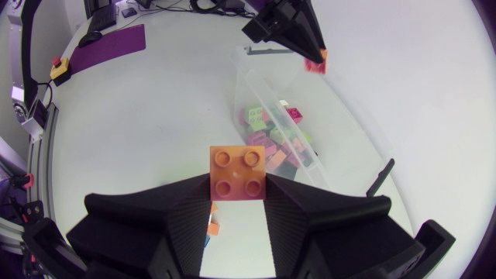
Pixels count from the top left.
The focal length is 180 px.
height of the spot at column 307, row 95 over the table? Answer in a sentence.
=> Relative to the table, the height of the spot at column 307, row 95 is 5.7 cm.
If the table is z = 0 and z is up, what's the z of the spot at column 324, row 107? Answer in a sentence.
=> The spot at column 324, row 107 is 5.9 cm above the table.
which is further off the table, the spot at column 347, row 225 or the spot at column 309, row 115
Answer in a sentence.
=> Of the spot at column 347, row 225 and the spot at column 309, row 115, the spot at column 347, row 225 is higher.
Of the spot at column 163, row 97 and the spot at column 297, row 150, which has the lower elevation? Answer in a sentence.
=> Of the spot at column 163, row 97 and the spot at column 297, row 150, the spot at column 163, row 97 is lower.
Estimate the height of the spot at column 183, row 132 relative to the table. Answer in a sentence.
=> Measured up from the table, the spot at column 183, row 132 is at 0.0 cm.
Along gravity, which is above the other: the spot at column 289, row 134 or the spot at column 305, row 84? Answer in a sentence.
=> The one that's higher is the spot at column 289, row 134.
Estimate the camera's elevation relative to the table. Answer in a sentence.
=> The camera is 31.5 cm above the table.
